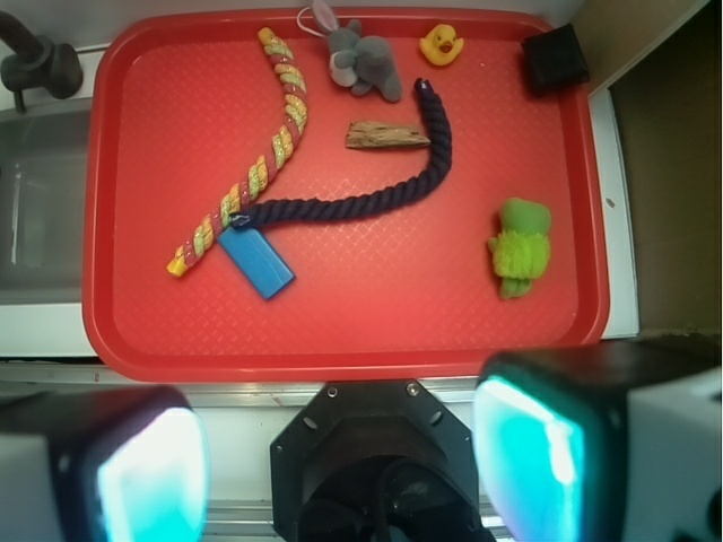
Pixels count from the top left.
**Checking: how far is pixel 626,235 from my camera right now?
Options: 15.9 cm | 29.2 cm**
29.2 cm

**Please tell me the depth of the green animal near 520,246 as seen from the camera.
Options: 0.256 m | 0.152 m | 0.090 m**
0.256 m

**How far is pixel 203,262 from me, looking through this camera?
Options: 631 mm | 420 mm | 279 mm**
279 mm

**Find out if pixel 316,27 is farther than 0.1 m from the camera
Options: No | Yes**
Yes

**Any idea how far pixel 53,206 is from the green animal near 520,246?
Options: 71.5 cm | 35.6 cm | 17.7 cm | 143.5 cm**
35.6 cm

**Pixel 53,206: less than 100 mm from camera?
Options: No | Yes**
No

